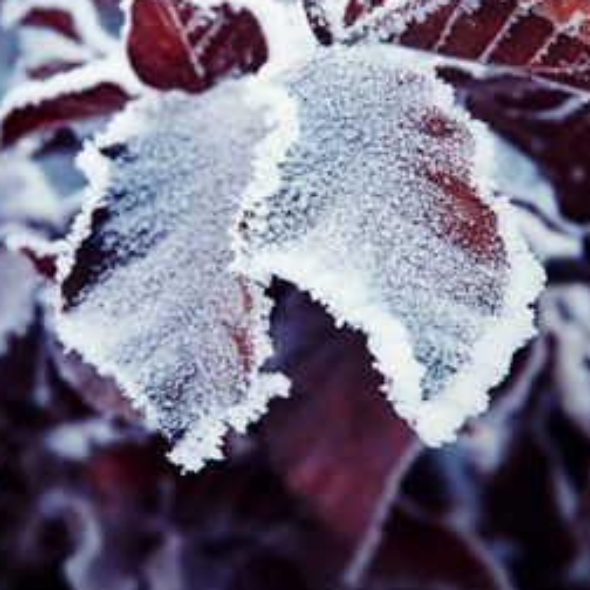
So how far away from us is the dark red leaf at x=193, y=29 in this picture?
9.2 inches
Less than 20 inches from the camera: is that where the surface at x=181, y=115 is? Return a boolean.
true
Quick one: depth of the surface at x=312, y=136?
8.3 inches
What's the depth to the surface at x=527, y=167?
10.9 inches
